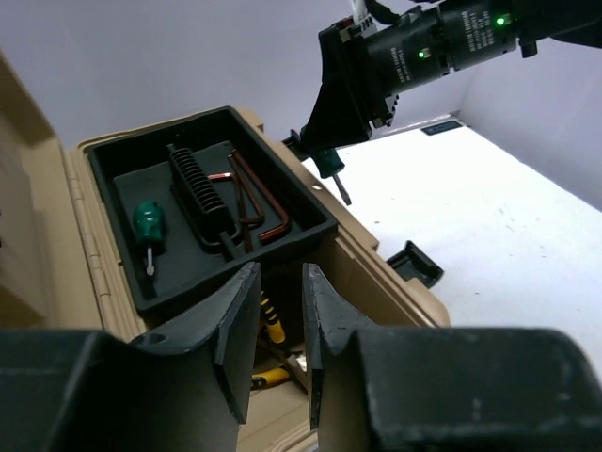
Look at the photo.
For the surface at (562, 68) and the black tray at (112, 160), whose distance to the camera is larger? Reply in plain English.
When the surface at (562, 68) and the black tray at (112, 160) are compared by camera distance, the farther is the surface at (562, 68).
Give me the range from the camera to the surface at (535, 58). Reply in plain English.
The surface at (535, 58) lies at roughly 74.3 centimeters from the camera.
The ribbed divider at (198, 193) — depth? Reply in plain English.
Seen from the camera, the ribbed divider at (198, 193) lies at a depth of 40.0 centimeters.
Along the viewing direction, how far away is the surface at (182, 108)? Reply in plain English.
The photo places the surface at (182, 108) at a depth of 61.3 centimeters.
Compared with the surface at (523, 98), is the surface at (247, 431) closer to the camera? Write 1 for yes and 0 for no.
1
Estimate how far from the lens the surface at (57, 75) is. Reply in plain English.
From where the picture was taken, the surface at (57, 75) is about 50.2 centimeters away.
